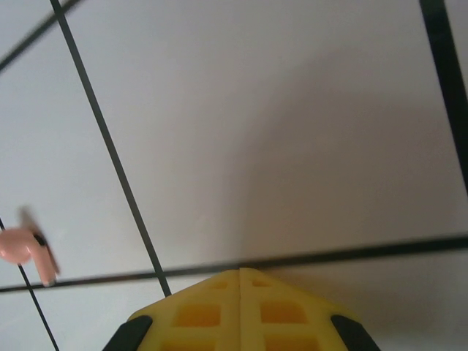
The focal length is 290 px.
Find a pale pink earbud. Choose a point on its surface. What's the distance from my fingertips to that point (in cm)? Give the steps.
Where the fingertips would meet: pixel (240, 285), depth ~ 9.3 cm
Pale pink earbud: pixel (22, 244), depth ~ 13.2 cm
Forward = object depth - fingertip depth = 13.2 - 9.3 = 3.9 cm
Right of the fingertips ~ -10.0 cm
Down from the fingertips ~ -0.4 cm
Total distance = sqrt(forward**2 + right**2 + down**2) = sqrt(3.9**2 + (-10.0)**2 + (-0.4)**2) = 10.7 cm
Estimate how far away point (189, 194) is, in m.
0.095
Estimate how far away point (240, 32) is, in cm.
7.5
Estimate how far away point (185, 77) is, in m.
0.085
